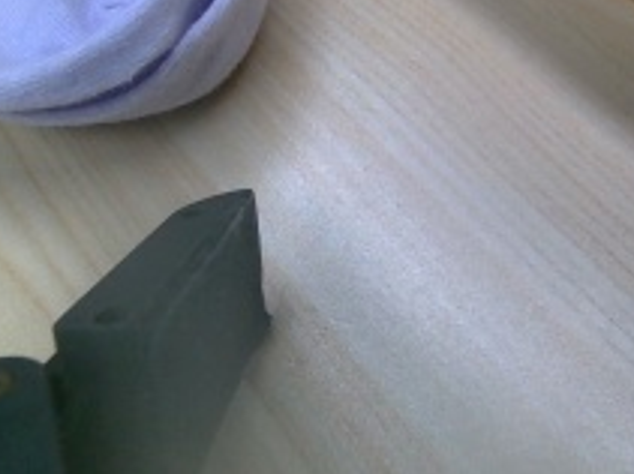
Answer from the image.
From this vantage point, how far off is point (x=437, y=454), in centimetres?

9.5

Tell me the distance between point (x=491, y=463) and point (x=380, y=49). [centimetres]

8.0

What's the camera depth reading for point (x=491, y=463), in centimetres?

9.2

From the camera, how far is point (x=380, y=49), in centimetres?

12.9

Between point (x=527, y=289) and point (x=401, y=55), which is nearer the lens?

point (x=527, y=289)

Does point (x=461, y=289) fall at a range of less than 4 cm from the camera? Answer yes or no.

No.

